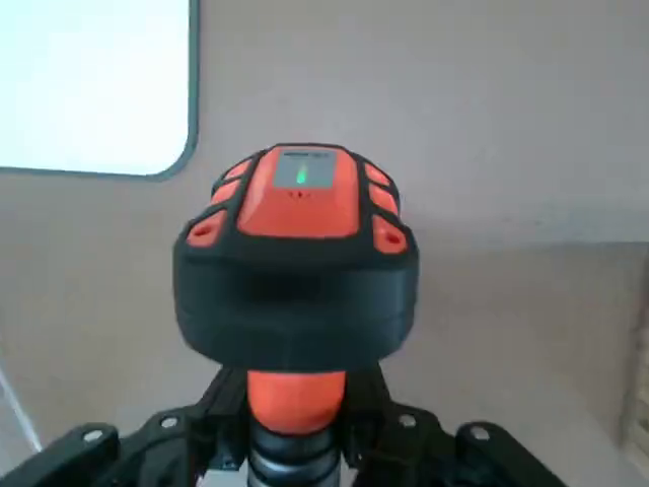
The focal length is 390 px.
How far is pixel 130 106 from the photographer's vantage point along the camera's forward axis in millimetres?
319

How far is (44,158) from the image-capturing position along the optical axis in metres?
0.329

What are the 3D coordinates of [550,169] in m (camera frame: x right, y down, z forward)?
(0.183, -0.064, 0.320)

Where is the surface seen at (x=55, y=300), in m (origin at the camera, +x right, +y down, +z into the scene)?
(-0.246, 0.048, 0.352)

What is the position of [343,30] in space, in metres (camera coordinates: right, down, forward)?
(0.012, -0.171, 0.307)

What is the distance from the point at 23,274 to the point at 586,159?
49.4 centimetres

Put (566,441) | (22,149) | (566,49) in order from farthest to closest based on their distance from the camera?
1. (566,441)
2. (22,149)
3. (566,49)

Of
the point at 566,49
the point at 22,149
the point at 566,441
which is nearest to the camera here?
the point at 566,49

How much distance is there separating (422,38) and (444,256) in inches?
6.94

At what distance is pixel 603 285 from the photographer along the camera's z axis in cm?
33.5

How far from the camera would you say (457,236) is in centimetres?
33.2

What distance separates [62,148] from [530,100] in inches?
15.26

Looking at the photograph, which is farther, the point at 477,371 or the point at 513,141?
the point at 477,371

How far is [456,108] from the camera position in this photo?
1.031 feet

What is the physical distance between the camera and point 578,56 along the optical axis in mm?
305

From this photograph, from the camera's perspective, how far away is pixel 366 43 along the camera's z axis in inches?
12.12

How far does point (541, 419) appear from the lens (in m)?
0.357

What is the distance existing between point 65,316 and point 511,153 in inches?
16.32

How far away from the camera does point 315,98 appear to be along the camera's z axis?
0.316 m

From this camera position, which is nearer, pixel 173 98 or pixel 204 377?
pixel 173 98

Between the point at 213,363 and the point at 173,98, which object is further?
the point at 213,363

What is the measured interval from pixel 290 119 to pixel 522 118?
18.8 cm

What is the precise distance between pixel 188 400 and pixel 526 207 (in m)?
0.347
